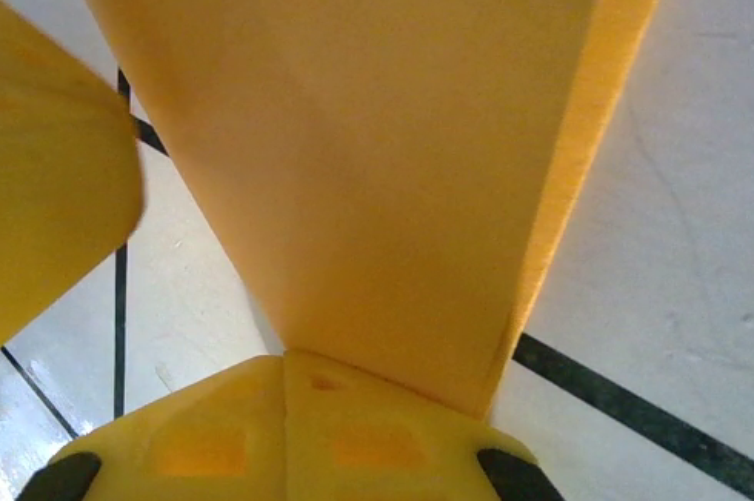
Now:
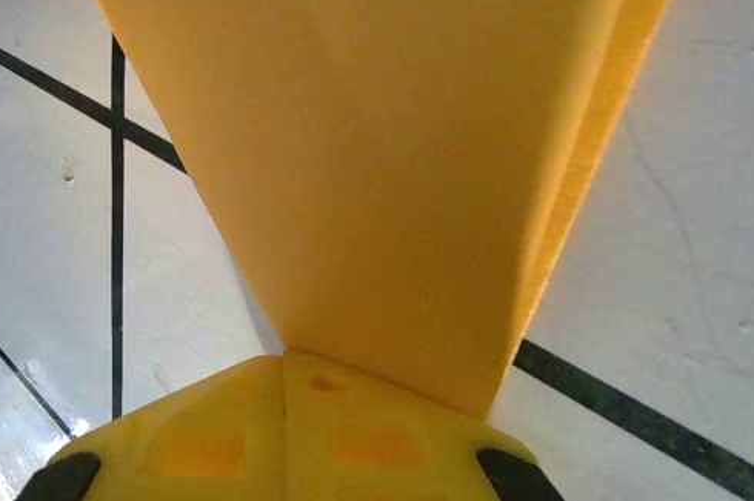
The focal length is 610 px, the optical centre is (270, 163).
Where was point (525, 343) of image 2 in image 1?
[525, 338]
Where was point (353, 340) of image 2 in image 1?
[354, 336]
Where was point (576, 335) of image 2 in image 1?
[577, 331]
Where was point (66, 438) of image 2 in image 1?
[68, 437]
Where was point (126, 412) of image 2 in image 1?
[128, 411]
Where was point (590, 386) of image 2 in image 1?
[591, 382]
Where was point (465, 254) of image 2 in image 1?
[466, 249]
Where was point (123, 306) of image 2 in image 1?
[127, 304]
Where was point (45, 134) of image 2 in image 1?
hidden
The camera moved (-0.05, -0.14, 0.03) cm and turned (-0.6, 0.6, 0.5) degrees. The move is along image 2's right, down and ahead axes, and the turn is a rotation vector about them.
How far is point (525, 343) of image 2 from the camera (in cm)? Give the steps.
In image 1: (525, 338)
Lens distortion: small
Corrected for the turn = (525, 338) rotated by (0.6, -0.6, -0.5) degrees = (518, 328)
Shift in y = 328 - 343 = -15 px
Pixels from centre = 328 - 163 = 165 px
Depth = (focal length × move down - pixels from centre × move ahead) / shift = (610 × (-0.14) - 165 × 0.03) / (-15) = (-85.4 - 4.95) / (-15) = -90.35 / (-15) = 6.0 cm
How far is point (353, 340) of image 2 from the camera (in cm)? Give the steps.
In image 1: (354, 336)
Lens distortion: small
Corrected for the turn = (354, 336) rotated by (0.6, -0.6, -0.5) degrees = (349, 328)
Shift in y = 328 - 340 = -12 px
Pixels from centre = 328 - 163 = 165 px
Depth = (focal length × move down - pixels from centre × move ahead) / shift = (610 × (-0.14) - 165 × 0.03) / (-12) = (-85.4 - 4.95) / (-12) = -90.35 / (-12) = 7.5 cm
